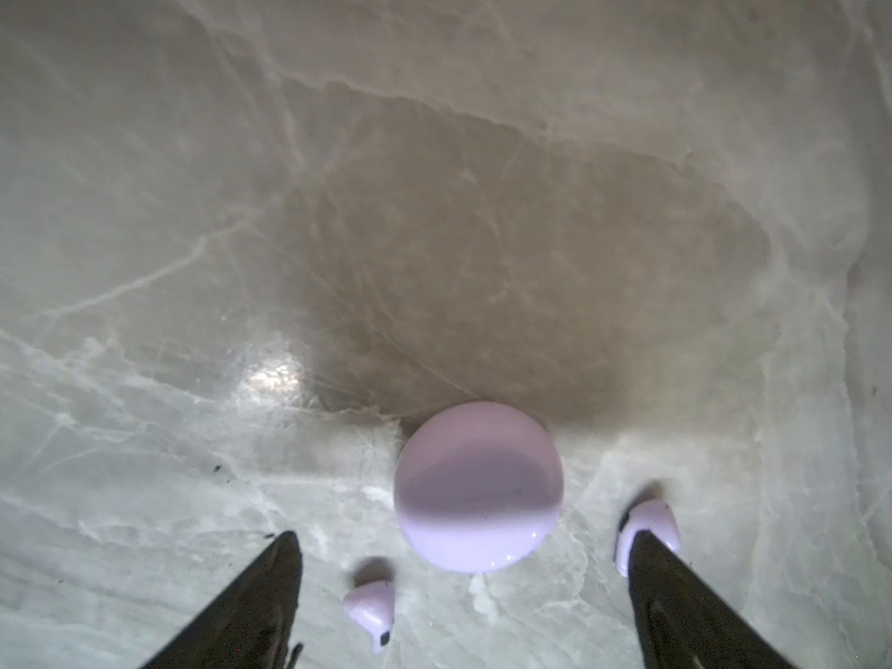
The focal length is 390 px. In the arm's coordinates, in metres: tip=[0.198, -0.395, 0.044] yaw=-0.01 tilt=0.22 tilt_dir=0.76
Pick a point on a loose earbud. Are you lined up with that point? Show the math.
Loose earbud: at (371, 612)
Where the gripper would land: (457, 521)
Offset right in the picture ≈ -0.027 m
Offset up in the picture ≈ -0.039 m
Picture right, in the arm's axes = (cos(yaw), sin(yaw)) = (cos(-0.01), sin(-0.01)) = (1.000, -0.010)
Picture up, in the arm's axes = (-sin(yaw), cos(yaw)) = (0.010, 1.000)
Move = offset right × picture right + offset up × picture up = -0.027 × (1.000, -0.010) + (-0.039) × (0.010, 1.000) = (-0.027, -0.039) m
Goal = tip + move = (0.198, -0.395) + (-0.027, -0.039) = (0.171, -0.434) m
Distance to move = √((-0.027)² + (-0.039)²) = 0.047 m
Lined up (within 0.02 m)? 0.047 ≥ 0.02, so no
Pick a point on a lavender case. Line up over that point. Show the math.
Lavender case: at (478, 485)
Where the gripper would land: (457, 521)
Offset right in the picture ≈ 0.005 m
Offset up in the picture ≈ 0.010 m
Picture right, in the arm's axes = (cos(yaw), sin(yaw)) = (cos(-0.01), sin(-0.01)) = (1.000, -0.010)
Picture up, in the arm's axes = (-sin(yaw), cos(yaw)) = (0.010, 1.000)
Move = offset right × picture right + offset up × picture up = 0.005 × (1.000, -0.010) + 0.010 × (0.010, 1.000) = (0.005, 0.010) m
Goal = tip + move = (0.198, -0.395) + (0.005, 0.010) = (0.203, -0.385) m
Distance to move = √(0.005² + 0.010²) = 0.011 m
Lined up to begin with (within 0.02 m)? 0.011 < 0.02, so yes
